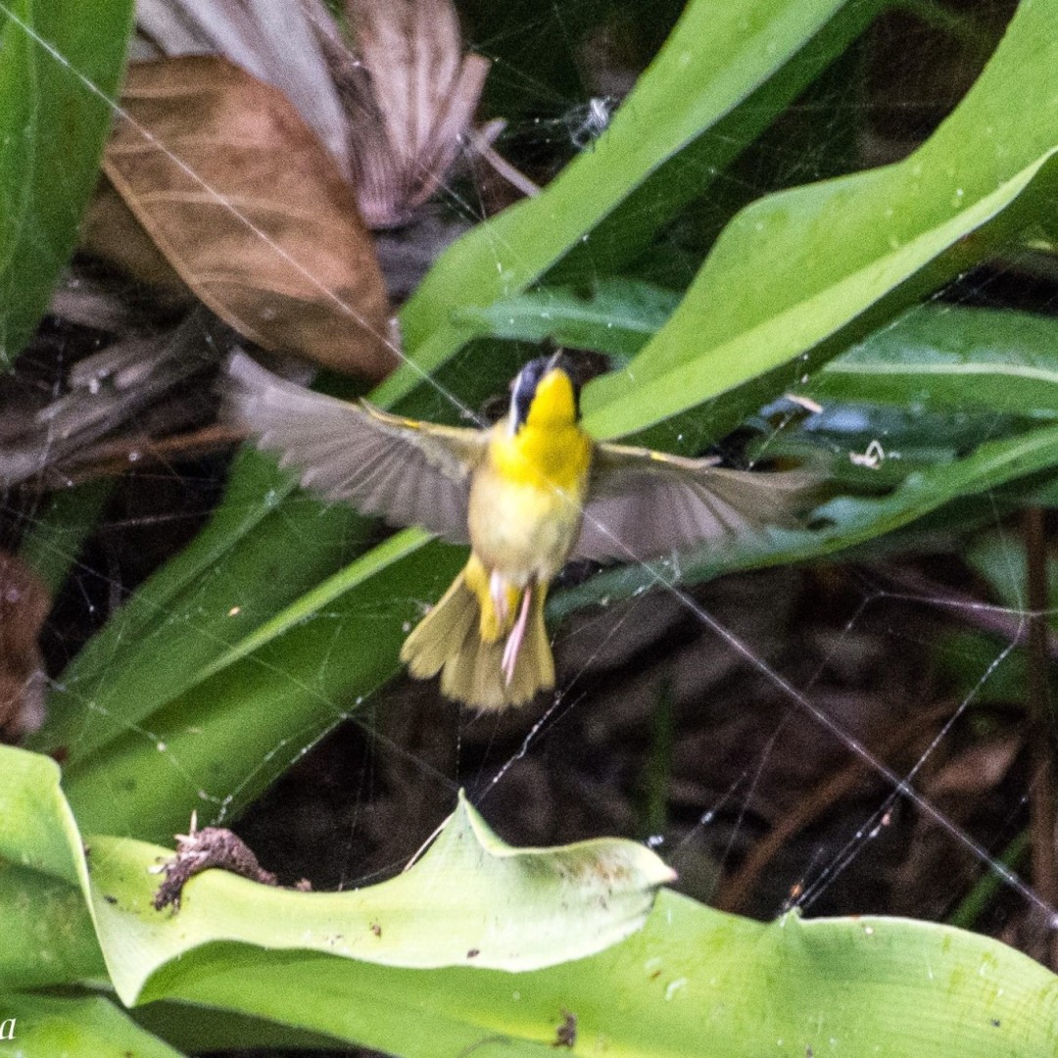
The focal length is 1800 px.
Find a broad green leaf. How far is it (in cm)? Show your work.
Location: (384, 915)
Endpoints: (96, 920), (672, 877)
Size in pixels = √((672 − 96)² + (920 − 877)²) = 578 px
True size ≈ 13.5 cm
Distance from the camera = focal length × true size / size in pixels = 1800 × 13.5 / 578 = 42.0 cm
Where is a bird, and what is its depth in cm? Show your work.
Location: (504, 506)
Endpoints: (221, 413), (796, 524)
Size in pixels = √((796 − 221)² + (524 − 413)²) = 586 px
True size ≈ 17.1 cm
Distance from the camera = focal length × true size / size in pixels = 1800 × 17.1 / 586 = 52.5 cm
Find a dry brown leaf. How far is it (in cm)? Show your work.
Location: (252, 211)
Endpoints: (134, 65), (382, 375)
Size in pixels = √((382 − 134)² + (375 − 65)²) = 397 px
True size ≈ 13.3 cm
Distance from the camera = focal length × true size / size in pixels = 1800 × 13.3 / 397 = 60.3 cm
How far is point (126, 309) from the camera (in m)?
0.64
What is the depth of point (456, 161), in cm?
63.1
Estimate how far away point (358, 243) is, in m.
0.61
